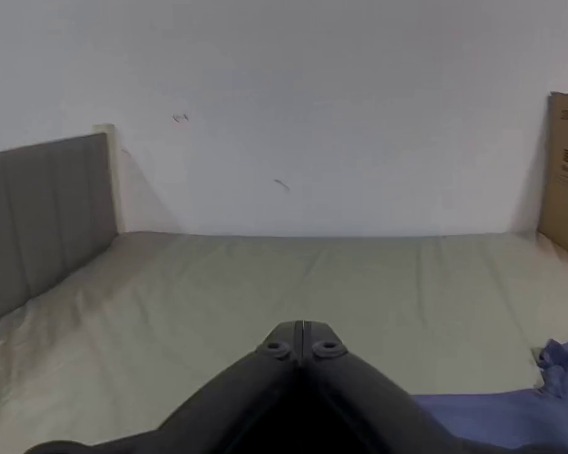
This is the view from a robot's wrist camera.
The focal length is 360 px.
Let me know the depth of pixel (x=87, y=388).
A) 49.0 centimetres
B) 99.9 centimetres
A

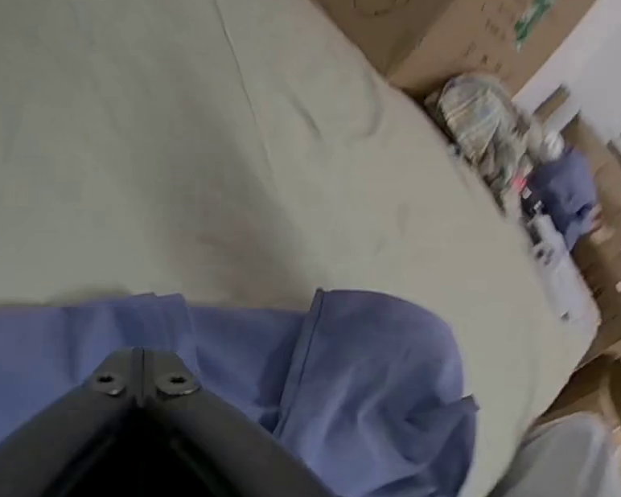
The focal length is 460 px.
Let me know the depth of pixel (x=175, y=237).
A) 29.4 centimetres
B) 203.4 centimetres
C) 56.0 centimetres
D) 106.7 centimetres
A

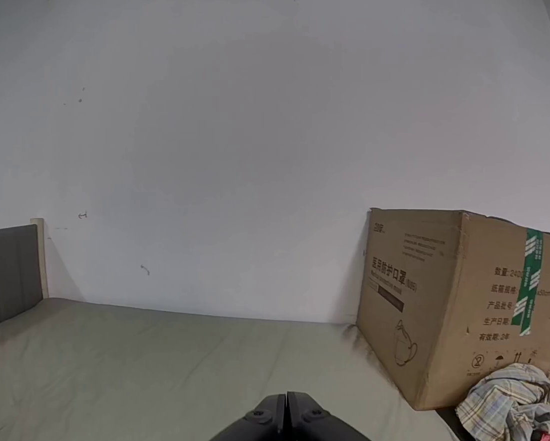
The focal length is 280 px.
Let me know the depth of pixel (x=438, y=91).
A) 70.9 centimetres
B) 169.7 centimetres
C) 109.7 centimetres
C

